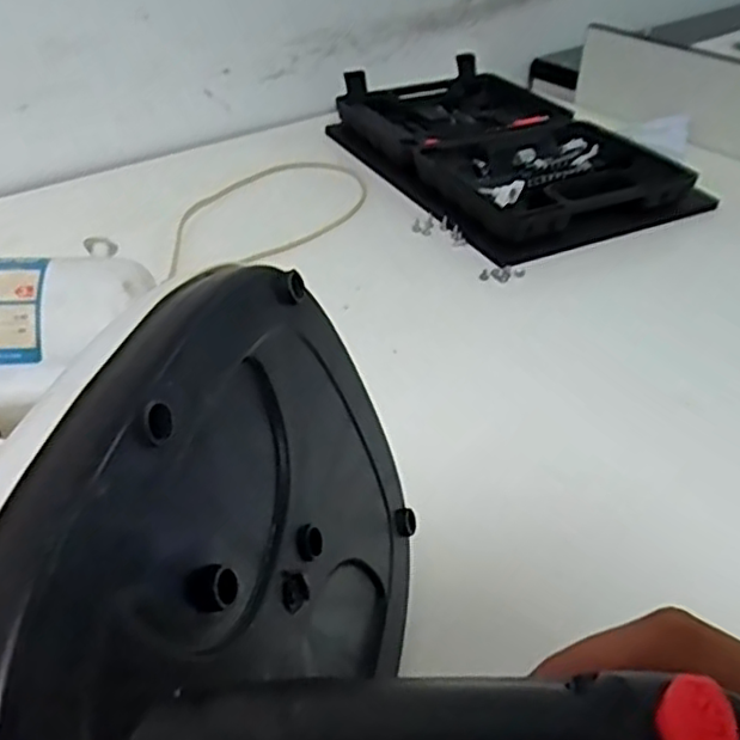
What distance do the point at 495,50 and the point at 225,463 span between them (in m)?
1.067

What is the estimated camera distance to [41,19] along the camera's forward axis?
66.8 cm

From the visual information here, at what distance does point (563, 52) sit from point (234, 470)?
0.909 m

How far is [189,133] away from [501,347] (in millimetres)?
399

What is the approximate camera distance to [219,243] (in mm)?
640

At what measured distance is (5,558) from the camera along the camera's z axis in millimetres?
161

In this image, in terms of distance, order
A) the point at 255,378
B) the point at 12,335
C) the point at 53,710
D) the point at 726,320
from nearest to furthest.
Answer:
1. the point at 53,710
2. the point at 255,378
3. the point at 12,335
4. the point at 726,320

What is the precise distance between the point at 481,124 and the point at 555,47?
290mm

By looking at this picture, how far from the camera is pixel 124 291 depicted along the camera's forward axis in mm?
412

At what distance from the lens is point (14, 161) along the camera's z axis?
0.713 metres

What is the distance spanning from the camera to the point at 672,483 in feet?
4.191

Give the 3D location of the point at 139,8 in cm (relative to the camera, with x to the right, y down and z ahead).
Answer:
(-21.5, -33.6, 70.2)

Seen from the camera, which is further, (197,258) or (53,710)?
(197,258)

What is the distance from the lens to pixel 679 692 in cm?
10.9

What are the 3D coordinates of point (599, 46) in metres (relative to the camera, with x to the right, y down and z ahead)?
(0.273, -0.386, 0.897)

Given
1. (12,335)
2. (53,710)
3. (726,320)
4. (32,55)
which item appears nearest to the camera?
(53,710)

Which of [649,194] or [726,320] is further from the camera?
[726,320]

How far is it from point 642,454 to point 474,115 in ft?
2.163

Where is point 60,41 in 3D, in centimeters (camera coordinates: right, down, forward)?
(-28.1, -29.8, 68.4)

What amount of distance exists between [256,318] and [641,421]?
3.318 feet

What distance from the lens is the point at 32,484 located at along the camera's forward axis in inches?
6.83

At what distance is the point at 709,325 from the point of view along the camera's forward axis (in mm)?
958

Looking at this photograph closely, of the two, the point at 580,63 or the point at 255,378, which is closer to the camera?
the point at 255,378
